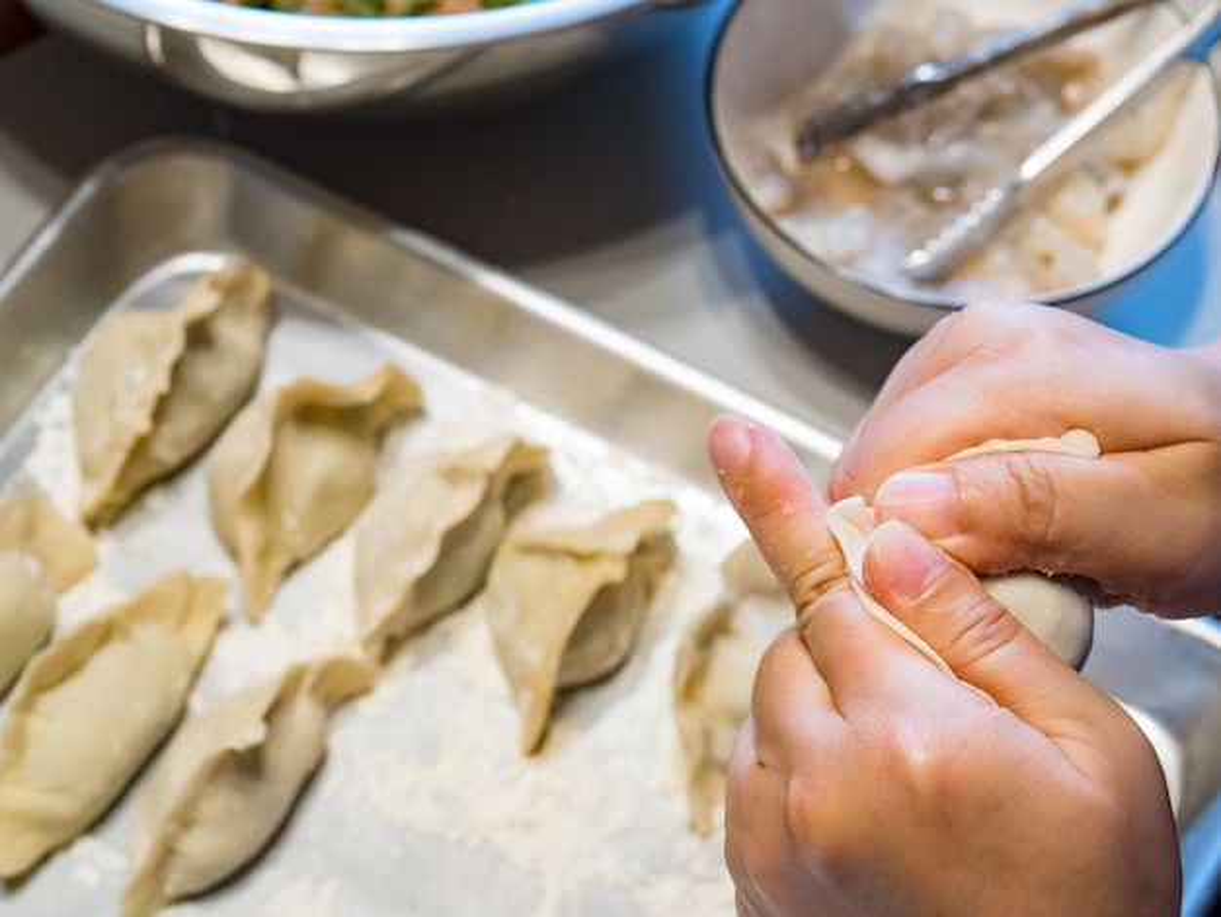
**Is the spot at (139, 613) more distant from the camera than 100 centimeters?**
no

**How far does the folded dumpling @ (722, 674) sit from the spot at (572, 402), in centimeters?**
10.1

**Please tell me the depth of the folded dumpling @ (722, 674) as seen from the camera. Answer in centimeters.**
53.1

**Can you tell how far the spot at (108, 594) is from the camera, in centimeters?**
56.0

